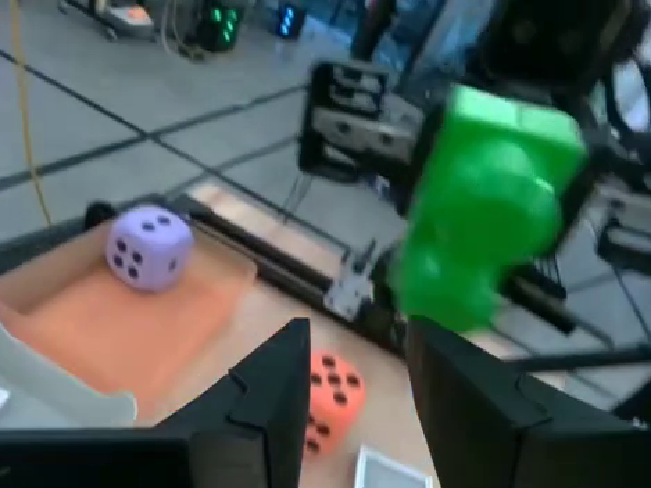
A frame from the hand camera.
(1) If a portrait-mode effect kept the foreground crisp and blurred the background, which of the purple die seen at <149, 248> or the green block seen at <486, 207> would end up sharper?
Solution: the green block
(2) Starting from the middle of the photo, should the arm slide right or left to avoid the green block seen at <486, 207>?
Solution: left
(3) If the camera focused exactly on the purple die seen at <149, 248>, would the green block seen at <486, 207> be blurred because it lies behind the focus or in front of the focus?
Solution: in front of the focus
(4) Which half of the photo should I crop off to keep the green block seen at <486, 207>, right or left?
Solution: left
